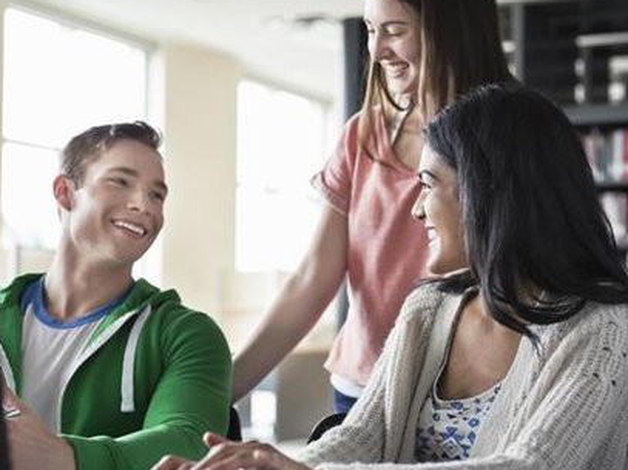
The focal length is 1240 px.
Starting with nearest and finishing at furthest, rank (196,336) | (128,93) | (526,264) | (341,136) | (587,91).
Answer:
(526,264) → (196,336) → (341,136) → (587,91) → (128,93)

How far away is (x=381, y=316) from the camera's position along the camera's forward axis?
1.93 m

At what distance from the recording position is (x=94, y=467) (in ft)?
4.36

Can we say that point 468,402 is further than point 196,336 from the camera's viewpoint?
No

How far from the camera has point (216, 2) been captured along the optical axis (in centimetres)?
706

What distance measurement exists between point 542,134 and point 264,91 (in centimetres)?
803

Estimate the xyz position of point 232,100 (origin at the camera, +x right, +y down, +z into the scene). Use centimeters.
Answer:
(-56, -93, 866)

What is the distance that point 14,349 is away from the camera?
1700mm

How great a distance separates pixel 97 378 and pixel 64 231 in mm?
293

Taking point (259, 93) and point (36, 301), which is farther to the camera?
point (259, 93)

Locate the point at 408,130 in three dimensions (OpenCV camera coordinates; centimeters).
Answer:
(15, -16, 194)

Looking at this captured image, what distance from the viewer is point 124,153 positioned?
6.12 feet

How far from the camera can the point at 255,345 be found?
207 centimetres

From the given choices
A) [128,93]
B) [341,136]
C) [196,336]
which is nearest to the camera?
[196,336]

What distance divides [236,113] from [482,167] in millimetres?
7365

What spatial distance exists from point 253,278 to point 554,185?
5086 millimetres

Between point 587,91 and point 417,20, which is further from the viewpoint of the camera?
point 587,91

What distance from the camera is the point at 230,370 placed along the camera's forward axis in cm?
173

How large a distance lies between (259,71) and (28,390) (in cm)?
761

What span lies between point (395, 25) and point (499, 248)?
0.57m

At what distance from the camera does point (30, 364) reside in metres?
1.70

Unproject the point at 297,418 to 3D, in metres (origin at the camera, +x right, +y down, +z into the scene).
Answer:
(-0.05, 0.49, 3.30)

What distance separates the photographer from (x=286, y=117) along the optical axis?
9.72m
